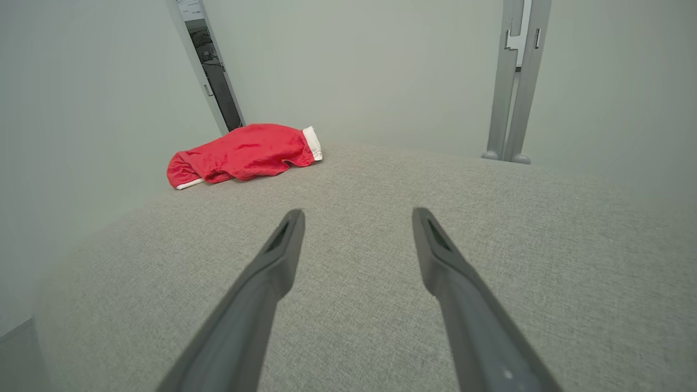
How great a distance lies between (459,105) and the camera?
2.143 feet

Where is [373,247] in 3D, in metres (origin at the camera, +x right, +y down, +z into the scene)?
(0.024, 0.051, 0.254)

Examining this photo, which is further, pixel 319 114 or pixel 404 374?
pixel 319 114

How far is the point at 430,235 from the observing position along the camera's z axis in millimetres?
96

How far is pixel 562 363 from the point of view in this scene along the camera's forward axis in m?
0.15

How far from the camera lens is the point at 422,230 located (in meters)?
0.10

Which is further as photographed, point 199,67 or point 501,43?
point 199,67

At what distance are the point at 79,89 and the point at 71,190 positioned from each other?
254mm

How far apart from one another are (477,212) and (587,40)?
0.47m

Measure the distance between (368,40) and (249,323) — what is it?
0.77 m

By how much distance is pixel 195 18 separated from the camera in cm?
100.5

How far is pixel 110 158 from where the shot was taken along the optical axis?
27.83 inches

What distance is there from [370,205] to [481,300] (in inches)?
9.53

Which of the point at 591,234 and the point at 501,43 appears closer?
the point at 591,234

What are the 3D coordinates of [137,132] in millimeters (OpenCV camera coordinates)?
(-591, -175, 740)

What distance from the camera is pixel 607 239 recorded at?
0.22 metres

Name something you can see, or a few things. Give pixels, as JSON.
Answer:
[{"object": "garment", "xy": [245, 152]}]

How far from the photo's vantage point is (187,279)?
27.1 centimetres
